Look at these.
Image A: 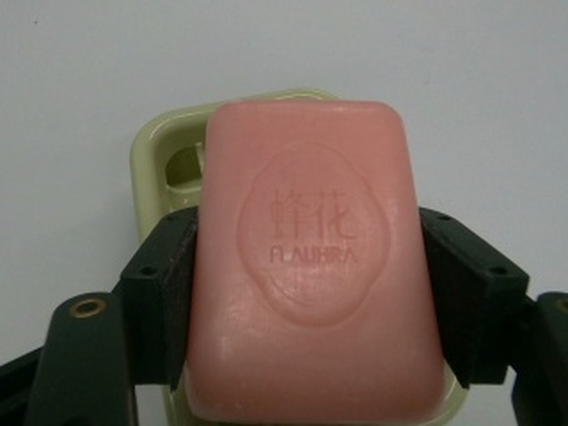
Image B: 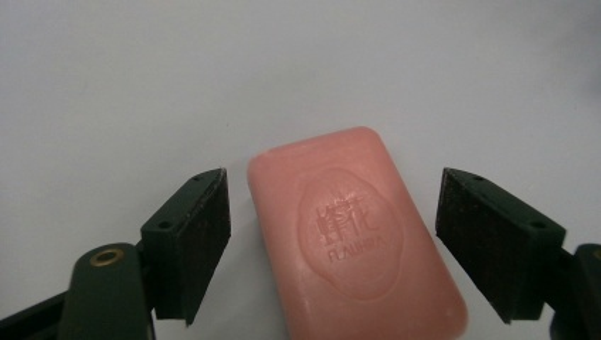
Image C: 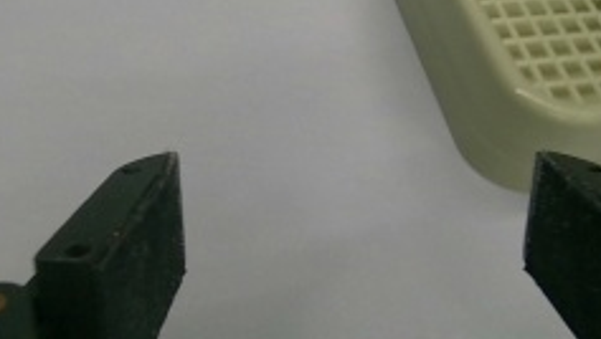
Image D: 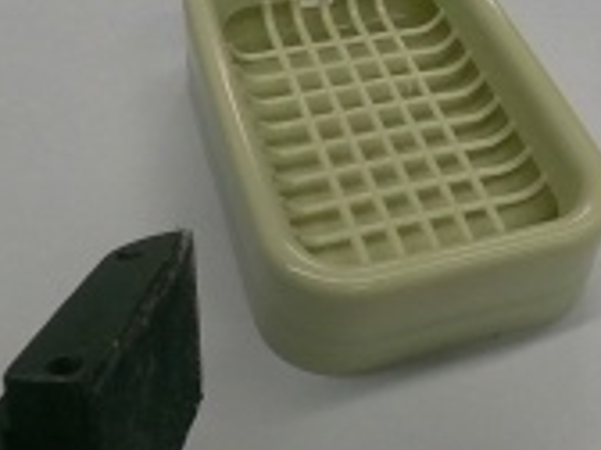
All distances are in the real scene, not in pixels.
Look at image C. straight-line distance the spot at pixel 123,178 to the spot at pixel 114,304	2.5 centimetres.
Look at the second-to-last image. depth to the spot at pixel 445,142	17.3 centimetres.
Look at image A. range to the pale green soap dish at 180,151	14.6 centimetres.
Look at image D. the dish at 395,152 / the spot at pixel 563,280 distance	5.4 centimetres.
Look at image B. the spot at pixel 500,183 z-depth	13.5 centimetres.
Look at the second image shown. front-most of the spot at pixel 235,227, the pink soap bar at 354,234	The pink soap bar at 354,234.
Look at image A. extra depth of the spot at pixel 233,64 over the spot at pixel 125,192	3.9 centimetres.
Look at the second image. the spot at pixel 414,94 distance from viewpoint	15.8 centimetres.
